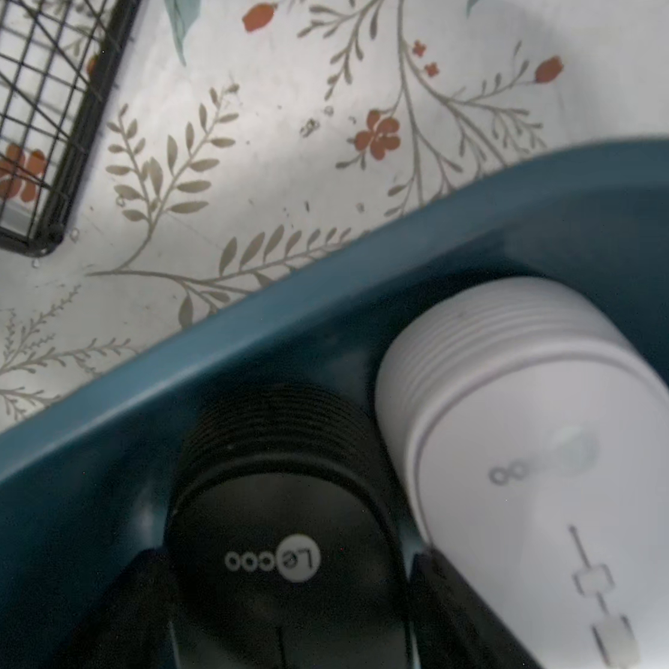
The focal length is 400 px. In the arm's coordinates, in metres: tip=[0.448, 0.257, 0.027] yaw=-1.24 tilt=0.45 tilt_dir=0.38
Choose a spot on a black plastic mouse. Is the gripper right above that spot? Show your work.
Black plastic mouse: at (282, 539)
Spot straight below the gripper: (297, 570)
Gap right in the picture: about -0.004 m
Gap up in the picture: about 0.014 m
Picture right, in the arm's axes = (cos(yaw), sin(yaw)) = (cos(-1.24), sin(-1.24)) = (0.325, -0.946)
Picture up, in the arm's axes = (-sin(yaw), cos(yaw)) = (0.946, 0.325)
Move = gap right * picture right + gap up * picture up = -0.004 * (0.325, -0.946) + 0.014 * (0.946, 0.325) = (0.012, 0.008) m
New position = tip + move = (0.448, 0.257) + (0.012, 0.008) = (0.460, 0.265) m
Distance to move = sqrt(0.012^2 + 0.008^2) = 0.014 m
Lined up (within 0.02 m)? 0.014 < 0.02, so yes
